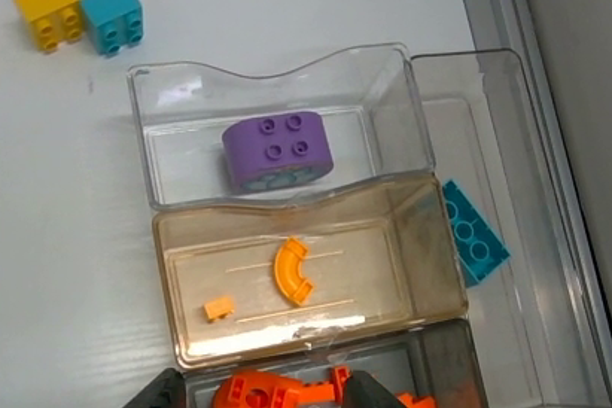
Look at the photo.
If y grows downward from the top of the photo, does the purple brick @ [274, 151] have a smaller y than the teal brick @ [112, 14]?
No
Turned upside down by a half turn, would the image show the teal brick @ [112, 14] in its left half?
No
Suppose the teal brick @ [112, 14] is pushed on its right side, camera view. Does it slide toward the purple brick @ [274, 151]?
No
